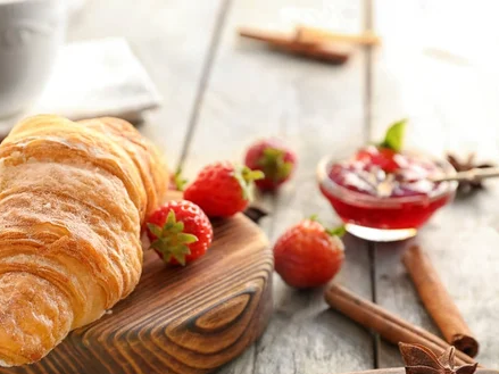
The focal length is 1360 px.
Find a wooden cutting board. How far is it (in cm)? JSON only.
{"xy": [113, 345], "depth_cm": 58.7}
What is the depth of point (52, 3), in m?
0.80
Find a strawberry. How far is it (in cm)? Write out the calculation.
Pixel: (223, 189)
Edge pixels: (183, 197), (263, 176)
Size in the image = sqrt((263 - 183)^2 + (197 - 176)^2) = 83 px
True size ≈ 4.0 cm
Depth = focal length * true size / size in the image = 1360 * 4.0 / 83 = 65.5 cm
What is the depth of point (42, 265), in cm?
56.4
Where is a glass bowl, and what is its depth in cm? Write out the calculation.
Pixel: (384, 209)
Edge pixels: (330, 202), (448, 202)
Size in the image = 448 - 330 = 118 px
True size ≈ 6.1 cm
Depth = focal length * true size / size in the image = 1360 * 6.1 / 118 = 70.3 cm
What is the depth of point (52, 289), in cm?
56.5
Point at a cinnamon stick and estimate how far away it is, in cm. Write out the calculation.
Pixel: (387, 322)
Edge pixels: (325, 292), (475, 362)
Size in the image = sqrt((475 - 325)^2 + (362 - 292)^2) = 166 px
True size ≈ 7.8 cm
Depth = focal length * true size / size in the image = 1360 * 7.8 / 166 = 63.9 cm
